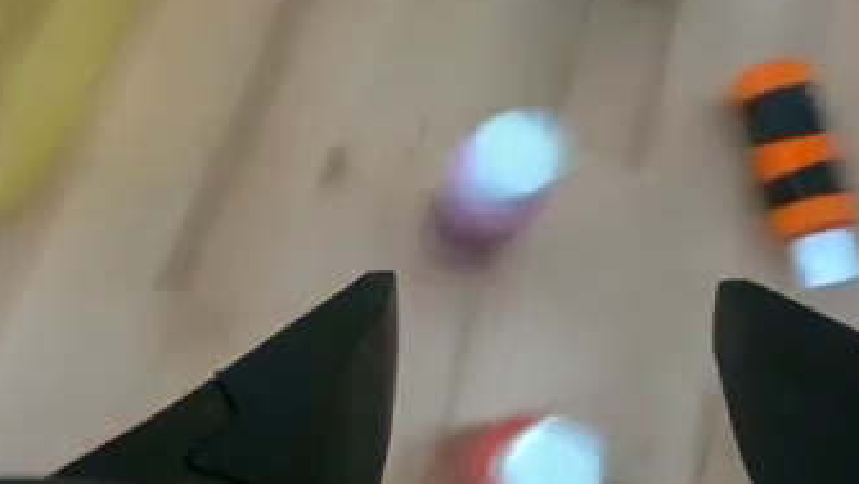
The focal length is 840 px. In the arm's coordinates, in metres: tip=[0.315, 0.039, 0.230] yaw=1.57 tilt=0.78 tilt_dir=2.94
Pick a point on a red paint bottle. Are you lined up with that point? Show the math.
Red paint bottle: at (528, 469)
Where the gripper would land if lowered vertically: (393, 453)
Gap right in the image ≈ 0.026 m
Gap up in the image ≈ -0.012 m
Image right, in the arm's axes = (cos(yaw), sin(yaw)) = (cos(1.57), sin(1.57)) = (0.001, 1.000)
Image up, in the arm's axes = (-sin(yaw), cos(yaw)) = (-1.000, 0.001)
Move = gap right · image right + gap up · image up = 0.026 · (0.001, 1.000) + (-0.012) · (-1.000, 0.001) = (0.012, 0.026) m
Target = tip + move = (0.315, 0.039) + (0.012, 0.026) = (0.327, 0.065) m
Distance to move = √(0.012² + 0.026²) = 0.029 m
Lined up (within 0.02 m)? 0.029 ≥ 0.02, so no
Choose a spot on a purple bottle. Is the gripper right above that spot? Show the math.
Purple bottle: at (497, 176)
Where the gripper would land if lowered vertically: (393, 453)
Gap right in the image ≈ 0.017 m
Gap up in the image ≈ 0.069 m
Image right, in the arm's axes = (cos(yaw), sin(yaw)) = (cos(1.57), sin(1.57)) = (0.001, 1.000)
Image up, in the arm's axes = (-sin(yaw), cos(yaw)) = (-1.000, 0.001)
Move = gap right · image right + gap up · image up = 0.017 · (0.001, 1.000) + 0.069 · (-1.000, 0.001) = (-0.069, 0.017) m
Target = tip + move = (0.315, 0.039) + (-0.069, 0.017) = (0.246, 0.056) m
Distance to move = √((-0.069)² + 0.017²) = 0.071 m
Lined up (within 0.02 m)? 0.071 ≥ 0.02, so no
